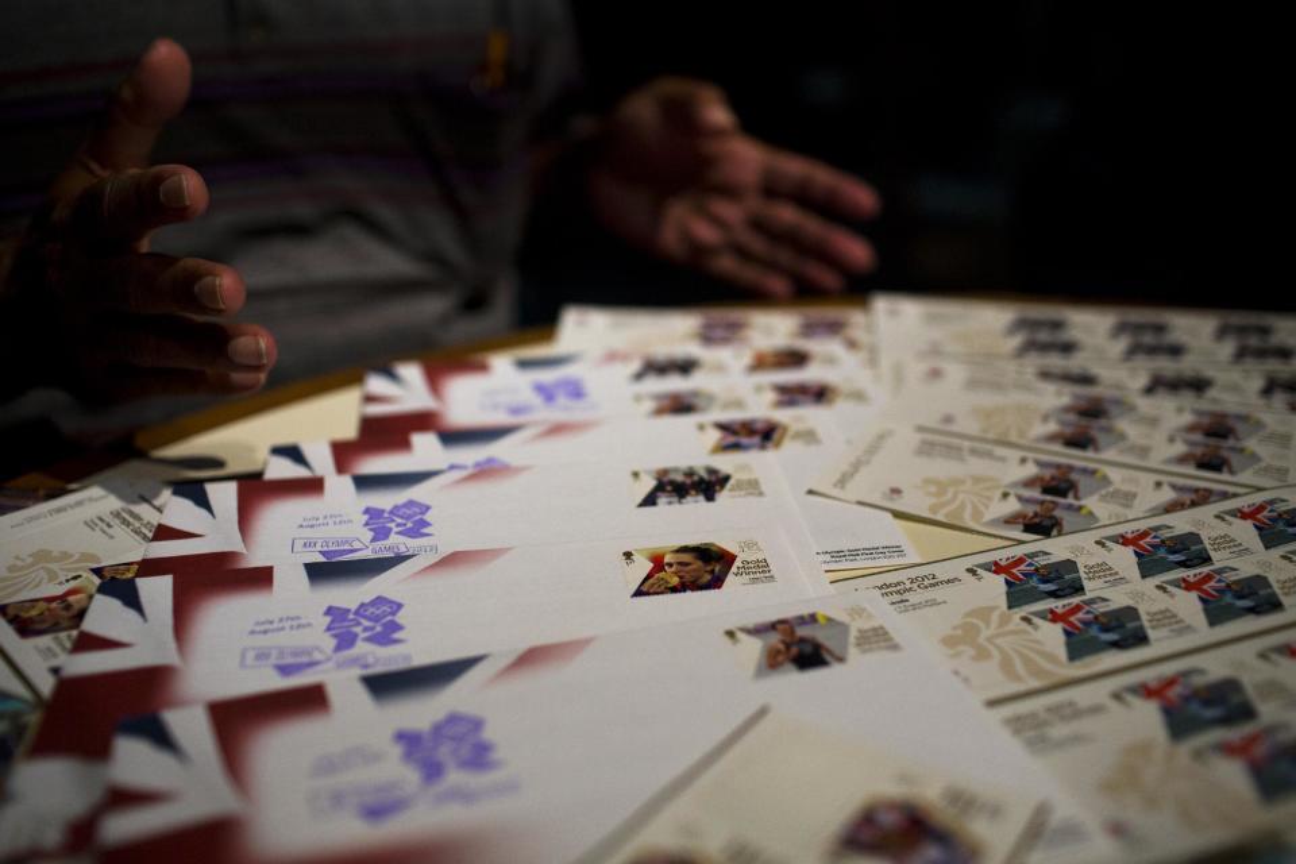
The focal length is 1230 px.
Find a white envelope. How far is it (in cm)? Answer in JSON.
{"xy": [466, 512], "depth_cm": 40.8}
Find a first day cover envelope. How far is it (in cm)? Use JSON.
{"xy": [421, 605], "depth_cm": 36.2}
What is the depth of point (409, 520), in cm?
40.3
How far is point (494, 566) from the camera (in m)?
0.38
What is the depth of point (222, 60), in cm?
58.8
